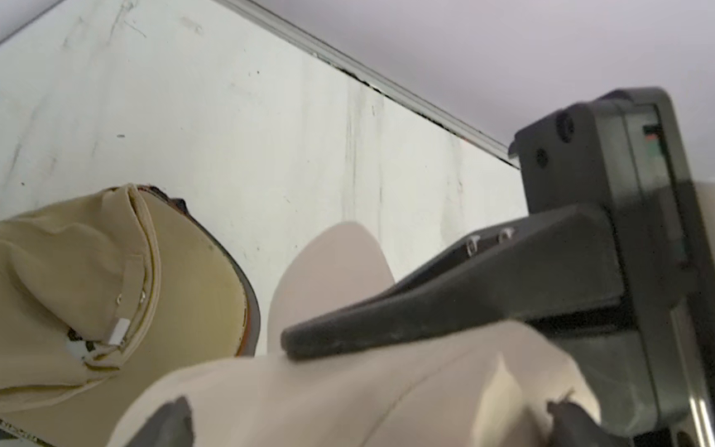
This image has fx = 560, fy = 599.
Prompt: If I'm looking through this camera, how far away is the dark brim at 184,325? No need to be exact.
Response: approximately 476 mm

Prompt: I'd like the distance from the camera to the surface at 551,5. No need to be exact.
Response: approximately 606 mm

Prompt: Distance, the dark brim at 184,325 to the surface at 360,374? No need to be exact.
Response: approximately 376 mm

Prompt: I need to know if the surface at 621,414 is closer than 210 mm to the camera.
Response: yes

